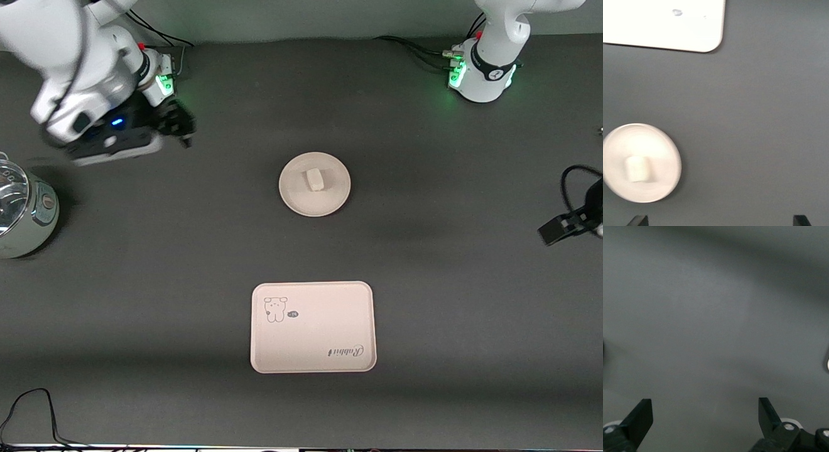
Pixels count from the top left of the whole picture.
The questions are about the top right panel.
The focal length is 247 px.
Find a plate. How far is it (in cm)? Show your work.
Location: (658, 184)
Edges: (639, 123), (639, 202)
Size in pixels = 202 - 123 = 79 px
True size ≈ 20.1 cm
Distance from the camera = focal length · true size / size in pixels = 247 · 20.1 / 79 = 62.8 cm
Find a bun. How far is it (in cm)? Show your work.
Location: (637, 168)
Edges: (638, 156), (638, 181)
Size in pixels = 181 - 156 = 25 px
True size ≈ 6.1 cm
Distance from the camera = focal length · true size / size in pixels = 247 · 6.1 / 25 = 60.3 cm
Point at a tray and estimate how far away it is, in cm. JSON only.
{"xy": [654, 15], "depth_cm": 54.5}
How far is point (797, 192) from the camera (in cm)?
59.8
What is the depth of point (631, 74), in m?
0.575
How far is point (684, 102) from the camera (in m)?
0.578
